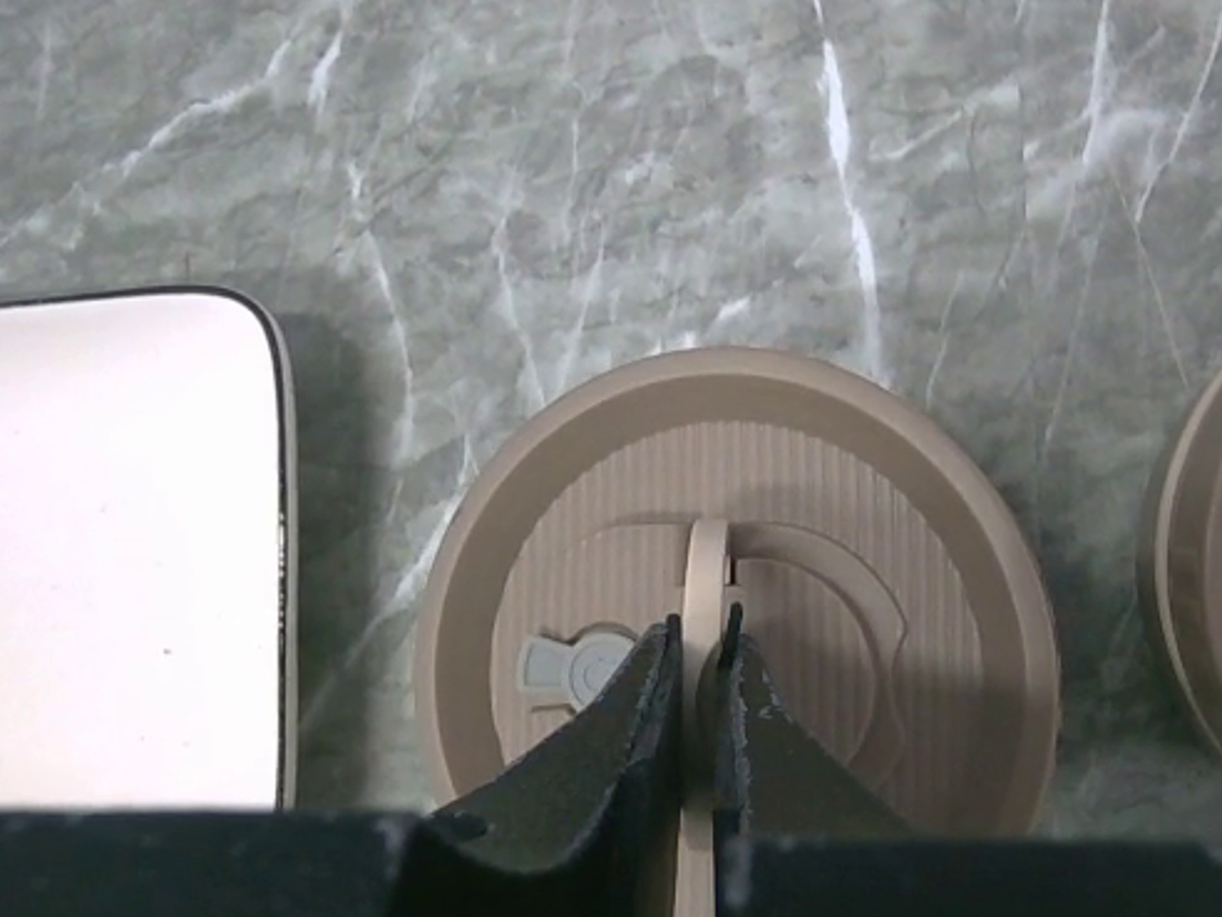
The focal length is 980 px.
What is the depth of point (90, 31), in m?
0.28
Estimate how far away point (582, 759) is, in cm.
9.2
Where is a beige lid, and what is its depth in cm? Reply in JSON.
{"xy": [696, 480], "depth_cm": 17.8}
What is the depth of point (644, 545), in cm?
17.7
